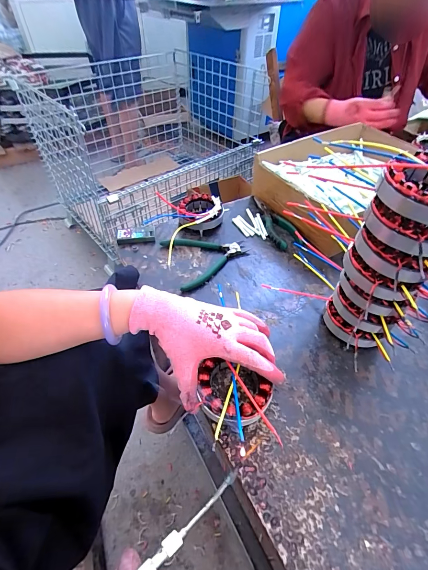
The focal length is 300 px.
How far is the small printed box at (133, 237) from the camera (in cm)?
54.6
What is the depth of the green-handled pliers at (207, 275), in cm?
52.5
